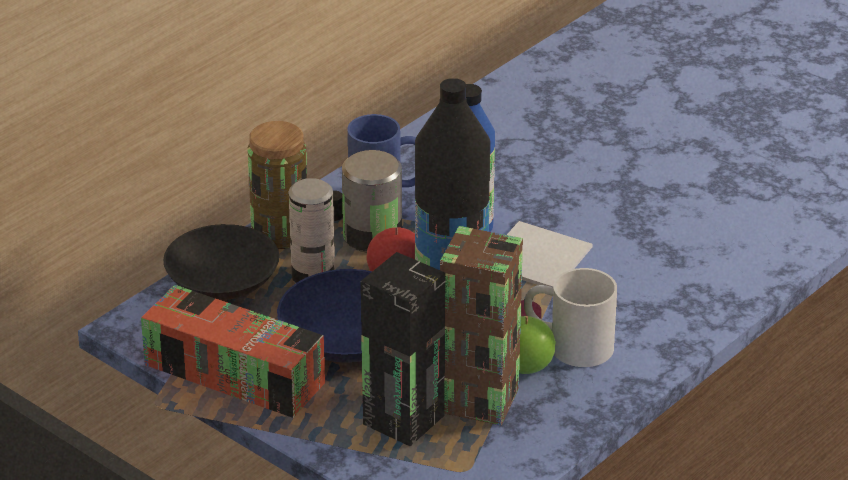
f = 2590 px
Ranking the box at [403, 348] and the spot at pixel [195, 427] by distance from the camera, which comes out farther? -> The spot at pixel [195, 427]
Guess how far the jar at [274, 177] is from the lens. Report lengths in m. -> 3.17 m
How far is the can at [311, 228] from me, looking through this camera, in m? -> 3.11 m
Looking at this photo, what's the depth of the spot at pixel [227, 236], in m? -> 3.22 m
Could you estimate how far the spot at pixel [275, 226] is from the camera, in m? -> 3.21 m
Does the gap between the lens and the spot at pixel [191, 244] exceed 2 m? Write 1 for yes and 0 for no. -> 1
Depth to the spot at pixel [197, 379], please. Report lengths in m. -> 3.02 m
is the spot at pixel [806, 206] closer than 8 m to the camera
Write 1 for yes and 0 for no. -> 1
